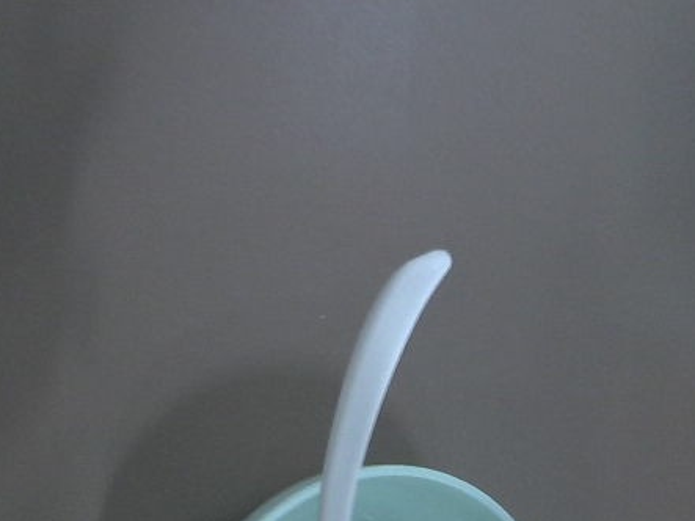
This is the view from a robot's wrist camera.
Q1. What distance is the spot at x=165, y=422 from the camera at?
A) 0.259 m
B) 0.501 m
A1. A)

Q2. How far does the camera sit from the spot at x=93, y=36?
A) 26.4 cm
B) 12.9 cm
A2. A)

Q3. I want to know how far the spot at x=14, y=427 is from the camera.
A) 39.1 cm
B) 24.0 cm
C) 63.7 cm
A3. B)

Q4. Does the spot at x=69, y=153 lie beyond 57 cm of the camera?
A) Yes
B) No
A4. B)

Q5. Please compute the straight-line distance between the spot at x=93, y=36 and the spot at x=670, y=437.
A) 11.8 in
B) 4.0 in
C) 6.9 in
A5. A)

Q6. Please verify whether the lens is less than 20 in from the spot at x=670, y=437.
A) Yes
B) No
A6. A)

